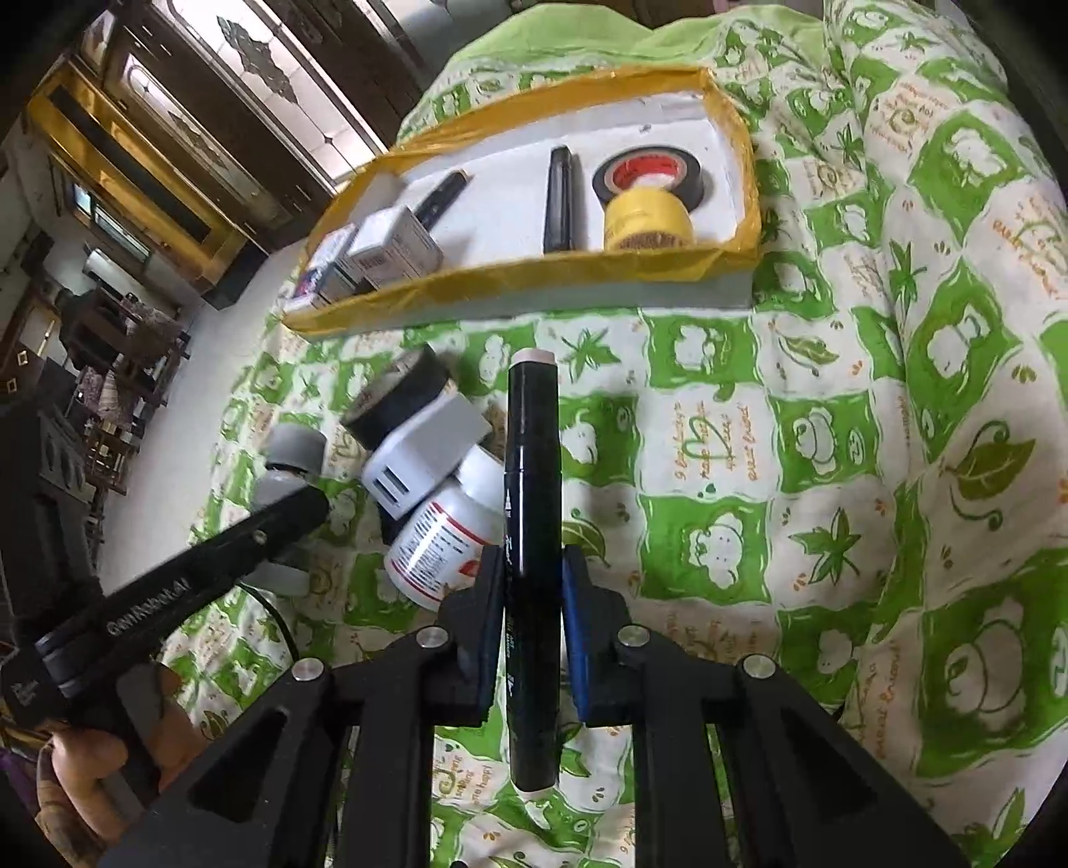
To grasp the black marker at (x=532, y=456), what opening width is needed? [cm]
1.5
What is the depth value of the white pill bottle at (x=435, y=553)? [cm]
13.9
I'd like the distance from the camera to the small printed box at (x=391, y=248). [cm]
19.9
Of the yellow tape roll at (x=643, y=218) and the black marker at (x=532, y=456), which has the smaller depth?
black marker
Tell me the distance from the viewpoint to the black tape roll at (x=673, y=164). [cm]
18.1
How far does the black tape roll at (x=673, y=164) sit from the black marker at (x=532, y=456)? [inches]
7.6
